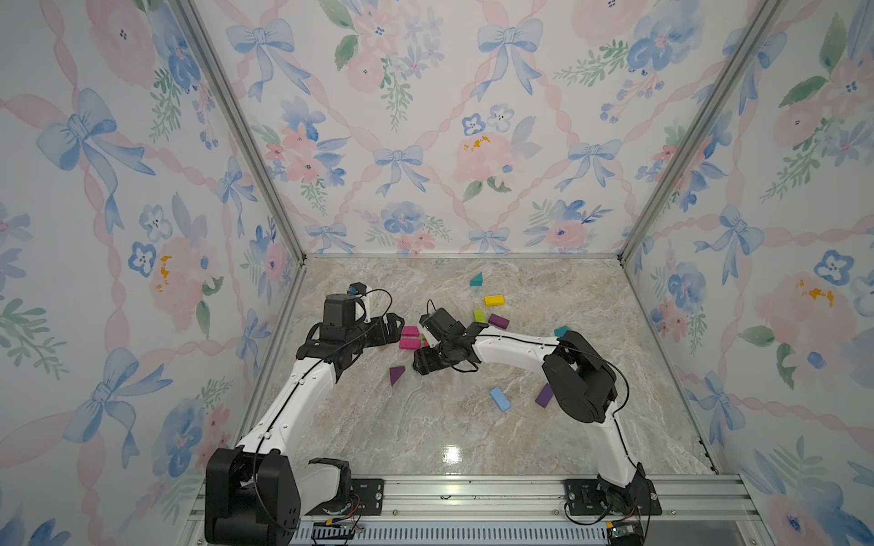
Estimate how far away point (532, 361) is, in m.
0.584
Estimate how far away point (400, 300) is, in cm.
111.3
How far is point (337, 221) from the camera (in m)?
1.158
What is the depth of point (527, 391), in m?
0.918
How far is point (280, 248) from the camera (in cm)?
116.0
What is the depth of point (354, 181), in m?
1.040
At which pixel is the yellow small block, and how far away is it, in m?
(490, 301), 1.098 m
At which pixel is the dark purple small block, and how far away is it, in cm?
(502, 322), 105.8 cm
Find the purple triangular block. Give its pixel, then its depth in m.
(395, 372), 0.942 m
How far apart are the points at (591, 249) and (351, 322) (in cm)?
95.7
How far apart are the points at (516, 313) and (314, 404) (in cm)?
71.1
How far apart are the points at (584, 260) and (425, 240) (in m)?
0.579
